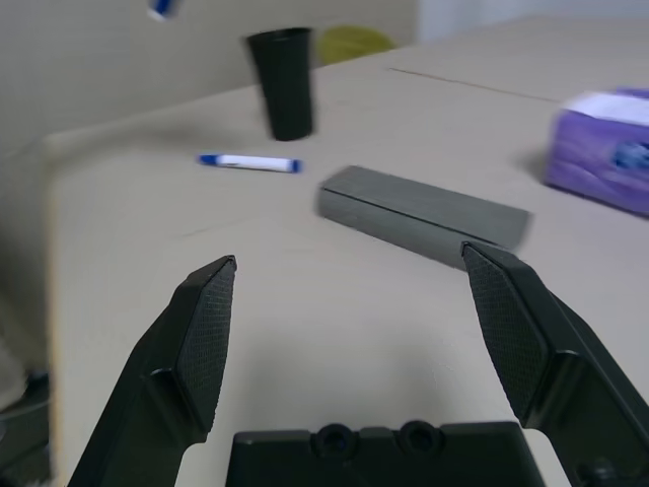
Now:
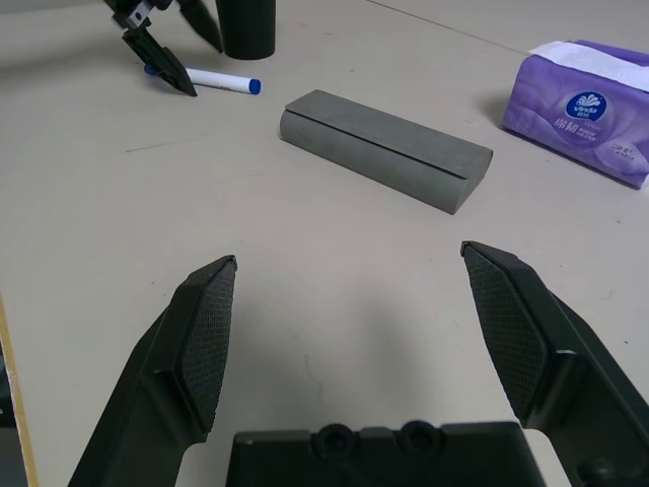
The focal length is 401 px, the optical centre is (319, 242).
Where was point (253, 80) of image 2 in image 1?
[291, 160]
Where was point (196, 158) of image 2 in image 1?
[236, 239]
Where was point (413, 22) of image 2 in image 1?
[450, 88]
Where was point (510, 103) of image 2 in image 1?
[552, 160]
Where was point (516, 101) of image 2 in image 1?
[558, 158]
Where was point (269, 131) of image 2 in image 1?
[306, 208]
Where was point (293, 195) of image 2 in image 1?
[325, 270]
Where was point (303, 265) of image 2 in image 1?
[332, 344]
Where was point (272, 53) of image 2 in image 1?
[310, 132]
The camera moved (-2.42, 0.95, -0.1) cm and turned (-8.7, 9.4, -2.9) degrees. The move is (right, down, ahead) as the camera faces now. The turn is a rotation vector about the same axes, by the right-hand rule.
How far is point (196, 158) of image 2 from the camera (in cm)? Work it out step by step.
In image 1: (236, 239)
Lens distortion: small
With the camera's turn undone = (236, 239) rotated by (8.7, -9.4, 2.9) degrees = (164, 170)
Shift in x = 164 - 196 = -32 px
Pixels from centre = 164 - 319 = -155 px
Depth = (focal length * move right - pixels from centre * move ahead) / shift = (401 * (-2.42) - (-155) * (-0.1)) / (-32) = (-970.42 - 15.5) / (-32) = -985.92 / (-32) = 30.8 cm
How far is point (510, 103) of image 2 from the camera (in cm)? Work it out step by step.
In image 1: (552, 160)
Lens distortion: small
With the camera's turn undone = (552, 160) rotated by (8.7, -9.4, 2.9) degrees = (483, 113)
Shift in x = 483 - 510 = -27 px
Pixels from centre = 483 - 319 = 164 px
Depth = (focal length * move right - pixels from centre * move ahead) / shift = (401 * (-2.42) - 164 * (-0.1)) / (-27) = (-970.42 - (-16.4)) / (-27) = -954.02 / (-27) = 35.3 cm
